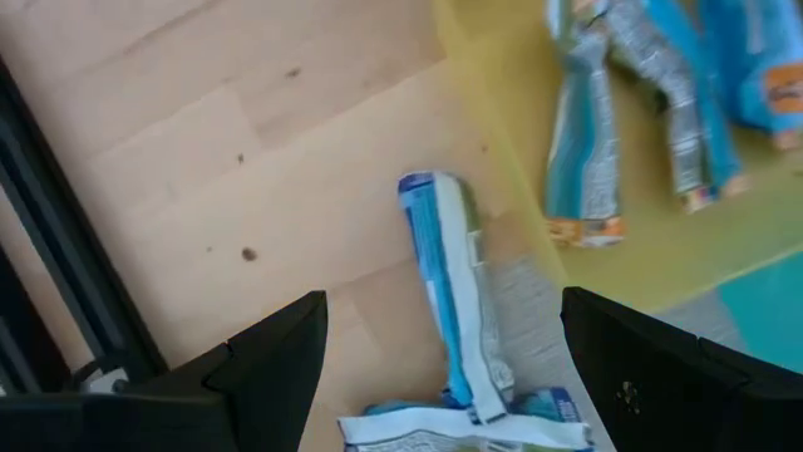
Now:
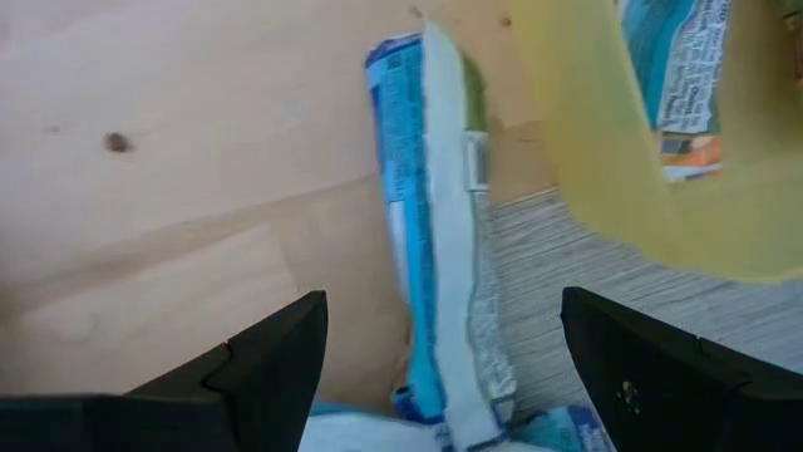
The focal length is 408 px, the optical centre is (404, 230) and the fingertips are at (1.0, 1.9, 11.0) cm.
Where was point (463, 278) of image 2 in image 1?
[474, 319]
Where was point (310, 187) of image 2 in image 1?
[372, 270]
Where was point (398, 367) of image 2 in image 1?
[442, 377]
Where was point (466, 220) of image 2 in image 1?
[472, 285]
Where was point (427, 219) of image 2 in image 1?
[449, 289]
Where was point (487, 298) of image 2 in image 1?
[491, 330]
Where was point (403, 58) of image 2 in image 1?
[423, 192]
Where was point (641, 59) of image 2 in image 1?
[569, 177]
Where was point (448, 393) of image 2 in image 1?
[472, 389]
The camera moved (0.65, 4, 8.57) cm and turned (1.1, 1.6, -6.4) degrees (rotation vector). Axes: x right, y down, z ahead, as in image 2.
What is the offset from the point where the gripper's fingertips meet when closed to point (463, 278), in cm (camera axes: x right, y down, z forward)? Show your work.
Same point in image 1: (474, 319)
Lens distortion: small
Corrected for the turn = (474, 319) rotated by (-1.1, -1.6, 6.4) degrees = (452, 333)
Shift in y = 333 − 278 = 55 px
Pixels from centre = 333 − 230 = 103 px
Depth = (focal length × move down − pixels from centre × move ahead) / shift = (408 × 4 − 103 × 8.57) / 55 = (1632 − 882.71) / 55 = 749.29 / 55 = 13.6 cm
Right of the camera = (x − centre x) × depth / focal length = (463 − 404) × 13.6 / 408 = 2.0 cm
Down from the camera = (y − centre y) × depth / focal length = (278 − 230) × 13.6 / 408 = 1.6 cm
Offset = (right, down, depth) − fingertips = (2.0, 1.6, 13.6) − (1.0, 1.9, 11.0) = (1.0, -0.3, 2.6) cm
Between the fingers? no
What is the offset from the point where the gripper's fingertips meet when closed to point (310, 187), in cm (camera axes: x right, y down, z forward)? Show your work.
Same point in image 1: (372, 270)
Lens distortion: small
Corrected for the turn = (372, 270) rotated by (-1.1, -1.6, 6.4) degrees = (356, 274)
Shift in y = 274 − 187 = 87 px
Pixels from centre = 274 − 230 = 44 px
Depth = (focal length × move down − pixels from centre × move ahead) / shift = (408 × 4 − 44 × 8.57) / 87 = (1632 − 377.08) / 87 = 1254.92 / 87 = 14.4 cm
Right of the camera = (x − centre x) × depth / focal length = (310 − 404) × 14.4 / 408 = -3.3 cm
Down from the camera = (y − centre y) × depth / focal length = (187 − 230) × 14.4 / 408 = -1.5 cm
Offset = (right, down, depth) − fingertips = (-3.3, -1.5, 14.4) − (1.0, 1.9, 11.0) = (-4.3, -3.4, 3.4) cm
Between the fingers? no
